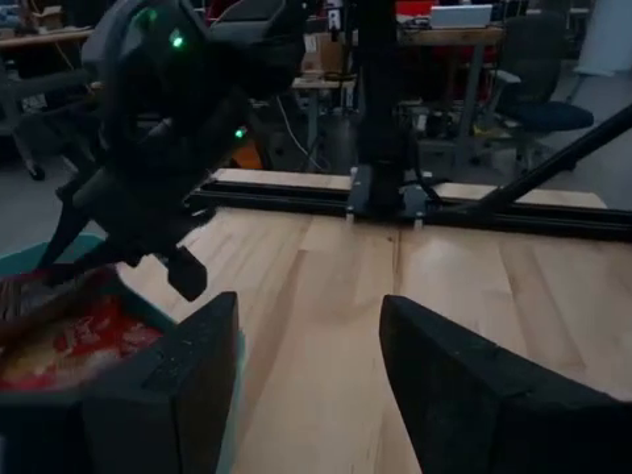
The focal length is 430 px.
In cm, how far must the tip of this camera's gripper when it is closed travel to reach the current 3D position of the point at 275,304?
39.1

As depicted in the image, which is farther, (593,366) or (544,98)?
(544,98)

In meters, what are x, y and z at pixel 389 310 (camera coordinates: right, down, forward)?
(0.017, 0.017, 0.102)

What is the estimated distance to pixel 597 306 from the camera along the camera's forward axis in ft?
1.657

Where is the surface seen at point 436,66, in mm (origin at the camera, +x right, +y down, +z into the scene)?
(860, -1230, 3164)

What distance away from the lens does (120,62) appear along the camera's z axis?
238mm

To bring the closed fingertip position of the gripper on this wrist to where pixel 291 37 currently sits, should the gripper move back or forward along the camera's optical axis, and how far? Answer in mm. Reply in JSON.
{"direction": "forward", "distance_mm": 192}

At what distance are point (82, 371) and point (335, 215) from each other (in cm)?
47.8

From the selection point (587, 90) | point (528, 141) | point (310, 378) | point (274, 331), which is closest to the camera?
point (310, 378)

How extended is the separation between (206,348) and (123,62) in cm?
22.6

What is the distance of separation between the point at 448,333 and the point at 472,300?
45.5 cm

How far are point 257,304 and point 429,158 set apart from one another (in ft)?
10.104

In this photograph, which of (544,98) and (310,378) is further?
(544,98)

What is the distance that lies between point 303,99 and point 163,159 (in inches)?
119.93

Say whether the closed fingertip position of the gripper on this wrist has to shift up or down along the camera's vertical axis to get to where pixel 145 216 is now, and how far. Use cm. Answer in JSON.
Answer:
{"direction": "up", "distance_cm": 3.4}

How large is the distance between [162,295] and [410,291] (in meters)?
0.297

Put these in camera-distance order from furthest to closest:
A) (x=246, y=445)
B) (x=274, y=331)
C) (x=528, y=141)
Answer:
(x=528, y=141)
(x=274, y=331)
(x=246, y=445)

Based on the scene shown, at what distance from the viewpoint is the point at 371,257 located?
0.589 meters

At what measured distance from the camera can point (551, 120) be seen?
298.6 cm

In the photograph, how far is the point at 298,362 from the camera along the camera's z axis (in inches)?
16.29

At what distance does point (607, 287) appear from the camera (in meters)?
0.540

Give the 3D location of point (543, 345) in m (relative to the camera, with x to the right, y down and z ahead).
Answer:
(0.226, 0.109, 0.445)

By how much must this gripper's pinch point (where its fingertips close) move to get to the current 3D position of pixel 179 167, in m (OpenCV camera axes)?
(-0.091, -0.066, 0.167)

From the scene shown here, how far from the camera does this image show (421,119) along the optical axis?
3370 mm

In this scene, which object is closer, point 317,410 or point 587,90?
point 317,410

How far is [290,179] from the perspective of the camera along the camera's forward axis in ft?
2.660

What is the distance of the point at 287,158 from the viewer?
3145 millimetres
